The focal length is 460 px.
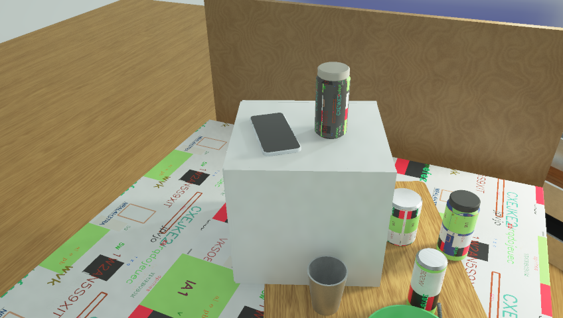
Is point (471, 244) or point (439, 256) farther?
point (471, 244)

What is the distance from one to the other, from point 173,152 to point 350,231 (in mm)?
691

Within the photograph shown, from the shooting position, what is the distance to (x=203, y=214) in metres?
1.104

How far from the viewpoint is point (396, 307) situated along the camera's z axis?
823mm

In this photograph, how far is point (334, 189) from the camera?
0.780 metres

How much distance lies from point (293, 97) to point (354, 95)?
192 millimetres

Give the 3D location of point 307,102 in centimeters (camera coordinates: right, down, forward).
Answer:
(5.5, -12.2, 97.8)

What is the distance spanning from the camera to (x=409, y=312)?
32.35 inches

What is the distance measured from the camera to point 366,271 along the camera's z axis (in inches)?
34.86

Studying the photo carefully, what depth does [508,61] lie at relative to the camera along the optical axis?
1108mm

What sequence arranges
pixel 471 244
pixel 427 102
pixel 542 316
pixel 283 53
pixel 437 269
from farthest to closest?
pixel 283 53
pixel 427 102
pixel 471 244
pixel 542 316
pixel 437 269

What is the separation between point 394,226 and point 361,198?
0.225m

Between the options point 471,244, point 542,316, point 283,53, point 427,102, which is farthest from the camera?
point 283,53

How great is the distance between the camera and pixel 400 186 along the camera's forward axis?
3.887ft

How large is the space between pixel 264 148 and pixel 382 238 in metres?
0.272

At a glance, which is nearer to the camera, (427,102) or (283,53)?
(427,102)

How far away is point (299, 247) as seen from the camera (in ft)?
2.818

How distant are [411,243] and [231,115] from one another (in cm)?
78.0

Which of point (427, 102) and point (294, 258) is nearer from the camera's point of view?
point (294, 258)

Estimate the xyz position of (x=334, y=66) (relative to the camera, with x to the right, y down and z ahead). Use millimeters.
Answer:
(92, -162, 801)

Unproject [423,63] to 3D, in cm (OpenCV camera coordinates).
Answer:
(37.1, -25.0, 119.2)

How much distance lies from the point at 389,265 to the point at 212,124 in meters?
0.771

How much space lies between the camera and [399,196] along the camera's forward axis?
3.190 feet
